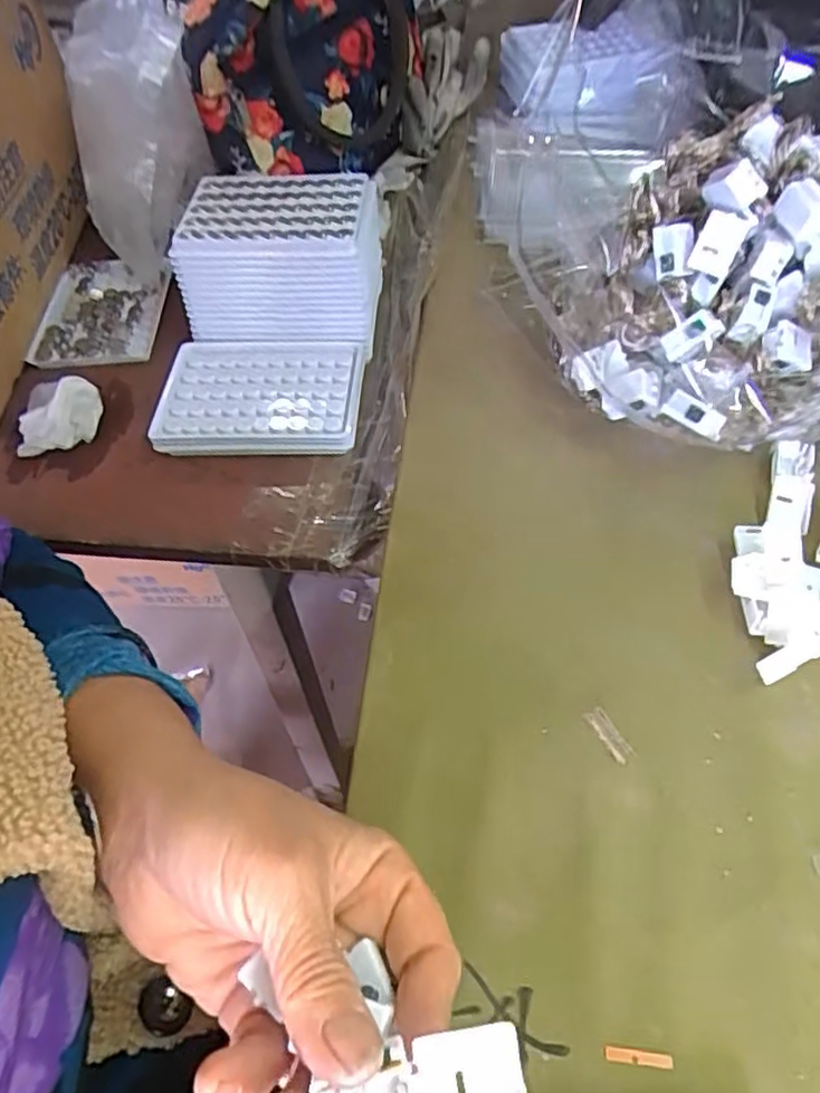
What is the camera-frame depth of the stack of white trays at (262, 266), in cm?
49.4
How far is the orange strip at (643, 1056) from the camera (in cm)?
23.3
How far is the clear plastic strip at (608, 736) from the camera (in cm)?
29.7
